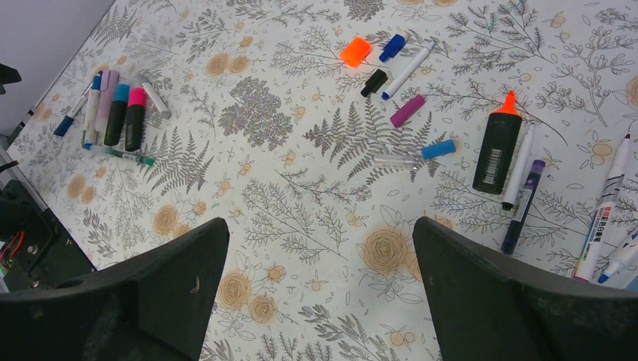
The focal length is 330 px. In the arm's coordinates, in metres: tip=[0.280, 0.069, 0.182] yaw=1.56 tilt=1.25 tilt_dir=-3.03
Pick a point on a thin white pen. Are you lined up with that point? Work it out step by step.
Thin white pen: pixel (510, 195)
Going straight down, the gripper lands at: (391, 265)
Gap right in the picture: about 0.108 m
Gap up in the picture: about 0.051 m
Picture right, in the arm's axes = (cos(yaw), sin(yaw)) = (cos(1.56), sin(1.56)) = (0.011, 1.000)
Picture up, in the arm's axes = (-sin(yaw), cos(yaw)) = (-1.000, 0.011)
Move = gap right * picture right + gap up * picture up = 0.108 * (0.011, 1.000) + 0.051 * (-1.000, 0.011) = (-0.050, 0.109) m
Goal = tip + move = (0.280, 0.069) + (-0.050, 0.109) = (0.230, 0.178) m
Length of the move = sqrt((-0.050)^2 + 0.109^2) = 0.120 m
Lined up (within 0.02 m)? 0.120 >= 0.02, so no
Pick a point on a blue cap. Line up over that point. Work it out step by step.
Blue cap: pixel (442, 148)
Going straight down, the gripper lands at: (391, 265)
Gap right in the picture: about 0.059 m
Gap up in the picture: about 0.106 m
Picture right, in the arm's axes = (cos(yaw), sin(yaw)) = (cos(1.56), sin(1.56)) = (0.011, 1.000)
Picture up, in the arm's axes = (-sin(yaw), cos(yaw)) = (-1.000, 0.011)
Move = gap right * picture right + gap up * picture up = 0.059 * (0.011, 1.000) + 0.106 * (-1.000, 0.011) = (-0.105, 0.060) m
Goal = tip + move = (0.280, 0.069) + (-0.105, 0.060) = (0.175, 0.129) m
Length of the move = sqrt((-0.105)^2 + 0.060^2) = 0.121 m
Lined up already (within 0.02 m)? 0.121 >= 0.02, so no
